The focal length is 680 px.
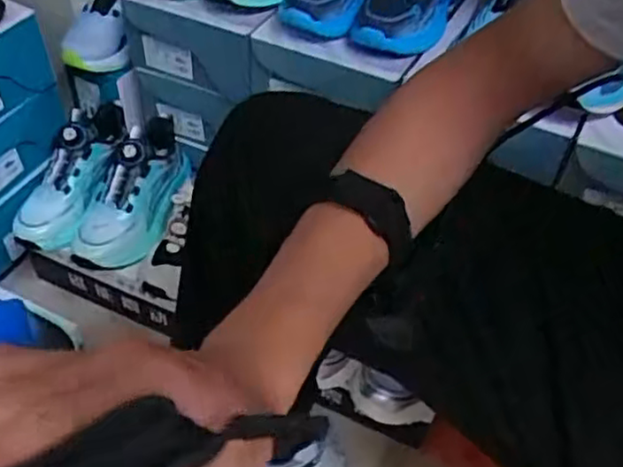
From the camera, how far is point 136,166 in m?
0.967

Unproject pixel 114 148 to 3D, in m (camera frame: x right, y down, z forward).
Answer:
(-0.289, -0.125, 0.994)

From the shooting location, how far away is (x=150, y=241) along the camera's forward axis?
97.3cm

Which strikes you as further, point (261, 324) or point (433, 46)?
point (433, 46)

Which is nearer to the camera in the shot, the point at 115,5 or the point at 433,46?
the point at 433,46

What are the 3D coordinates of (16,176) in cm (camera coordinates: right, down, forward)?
(-44.0, -8.5, 100.9)

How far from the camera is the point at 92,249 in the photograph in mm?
944

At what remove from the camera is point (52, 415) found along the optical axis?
20.5cm

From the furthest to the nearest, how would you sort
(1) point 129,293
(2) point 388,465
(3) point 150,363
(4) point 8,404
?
1. (1) point 129,293
2. (2) point 388,465
3. (3) point 150,363
4. (4) point 8,404

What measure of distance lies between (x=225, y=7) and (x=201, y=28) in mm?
54

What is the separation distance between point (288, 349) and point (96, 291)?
0.799 m

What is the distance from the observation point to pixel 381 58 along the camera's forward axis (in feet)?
2.634

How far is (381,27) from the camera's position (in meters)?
0.790

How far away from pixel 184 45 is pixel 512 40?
0.612m

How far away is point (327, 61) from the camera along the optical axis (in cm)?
83.8

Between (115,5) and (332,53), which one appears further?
(115,5)

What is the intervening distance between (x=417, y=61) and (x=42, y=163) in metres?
0.589

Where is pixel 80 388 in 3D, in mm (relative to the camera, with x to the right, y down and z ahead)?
(-77, 51, 224)

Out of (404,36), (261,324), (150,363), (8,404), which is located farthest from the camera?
(404,36)

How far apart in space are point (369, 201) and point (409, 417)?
0.490m

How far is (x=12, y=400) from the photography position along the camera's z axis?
8.29 inches

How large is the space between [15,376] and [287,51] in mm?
683

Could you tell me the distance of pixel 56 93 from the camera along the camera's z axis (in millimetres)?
1007
